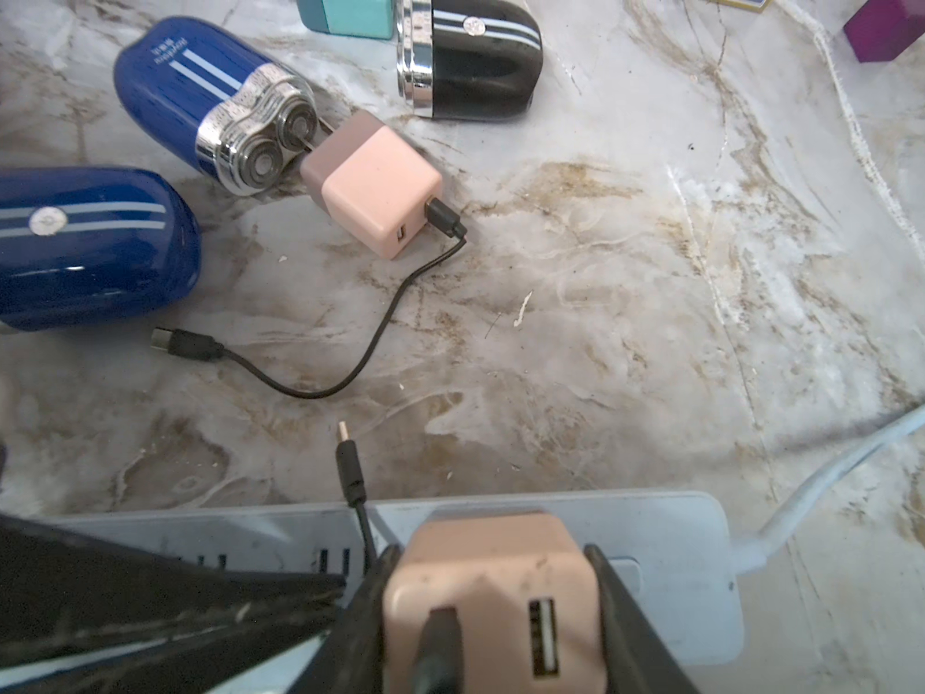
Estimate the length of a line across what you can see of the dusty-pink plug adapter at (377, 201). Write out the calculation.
True size: about 4.2 cm
Opposite edges: (351, 232), (420, 155)
Size in the image = sqrt((420 - 351)^2 + (232 - 155)^2) = 103 px
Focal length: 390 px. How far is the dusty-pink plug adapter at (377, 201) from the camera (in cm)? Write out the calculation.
Distance from the camera = focal length * true size / size in the image = 390 * 4.2 / 103 = 15.9 cm
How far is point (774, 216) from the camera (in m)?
0.219
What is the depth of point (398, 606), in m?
0.068
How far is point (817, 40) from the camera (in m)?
0.262
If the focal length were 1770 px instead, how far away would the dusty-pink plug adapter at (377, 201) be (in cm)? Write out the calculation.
Distance from the camera = focal length * true size / size in the image = 1770 * 4.2 / 103 = 72.2 cm
